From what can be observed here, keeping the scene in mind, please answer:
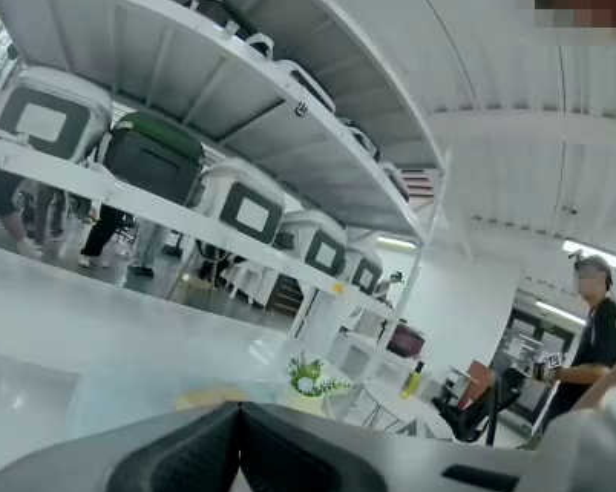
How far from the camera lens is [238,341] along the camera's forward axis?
2.949ft

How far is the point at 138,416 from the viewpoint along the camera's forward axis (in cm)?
26.1

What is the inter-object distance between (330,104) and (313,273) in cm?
65.5

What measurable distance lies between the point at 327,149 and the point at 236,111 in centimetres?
34.1

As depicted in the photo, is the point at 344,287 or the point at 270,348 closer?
the point at 344,287

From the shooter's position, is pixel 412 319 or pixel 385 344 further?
pixel 412 319

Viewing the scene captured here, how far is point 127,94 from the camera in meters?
0.71

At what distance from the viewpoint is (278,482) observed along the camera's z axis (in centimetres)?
6.0

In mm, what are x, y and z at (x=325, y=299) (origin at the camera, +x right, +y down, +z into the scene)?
(134, 377, 1653)

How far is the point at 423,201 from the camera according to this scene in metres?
4.46

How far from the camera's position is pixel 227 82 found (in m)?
0.60

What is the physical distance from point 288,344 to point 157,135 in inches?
45.77

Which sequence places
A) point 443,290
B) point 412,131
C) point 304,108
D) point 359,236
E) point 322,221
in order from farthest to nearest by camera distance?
point 443,290 > point 359,236 > point 412,131 > point 322,221 > point 304,108

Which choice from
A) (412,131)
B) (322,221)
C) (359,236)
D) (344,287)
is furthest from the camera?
(359,236)

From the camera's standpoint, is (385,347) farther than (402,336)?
No

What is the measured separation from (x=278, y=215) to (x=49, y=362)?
2.632 ft

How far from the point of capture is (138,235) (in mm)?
2459

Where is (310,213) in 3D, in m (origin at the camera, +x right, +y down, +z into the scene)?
(0.011, -0.130, 0.959)

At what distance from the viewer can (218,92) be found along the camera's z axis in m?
0.67

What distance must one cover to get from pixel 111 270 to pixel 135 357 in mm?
2483

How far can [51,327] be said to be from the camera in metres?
0.31

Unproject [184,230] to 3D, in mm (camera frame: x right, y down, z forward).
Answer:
(-249, -39, 432)

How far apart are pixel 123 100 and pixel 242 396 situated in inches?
46.49
